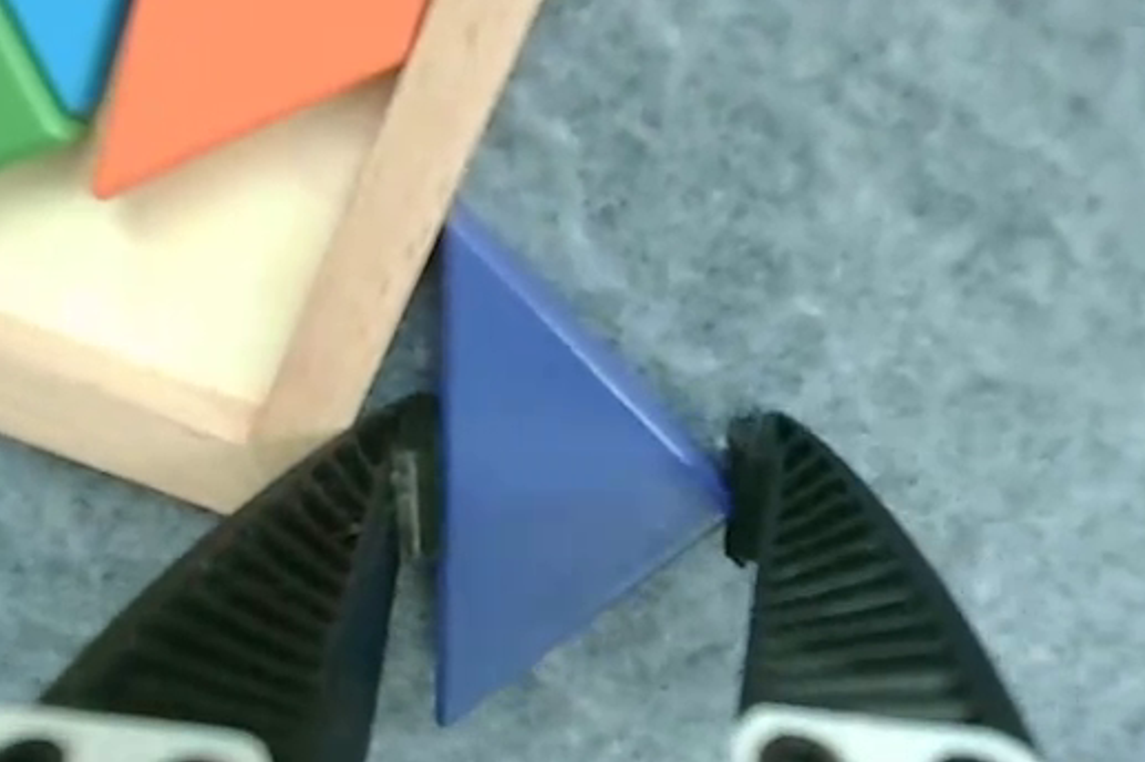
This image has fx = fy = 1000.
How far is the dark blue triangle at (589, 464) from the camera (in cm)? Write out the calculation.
True span ~ 3.1 cm
Opposite edges: (441, 463), (723, 466)
Apparent span = sqrt((723 - 441)**2 + (466 - 463)**2) = 282 px
Depth = focal length * true span / apparent span = 1000 * 3.1 / 282 = 11.0 cm
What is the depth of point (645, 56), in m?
0.106
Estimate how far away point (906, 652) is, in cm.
8.4
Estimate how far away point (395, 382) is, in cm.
11.7
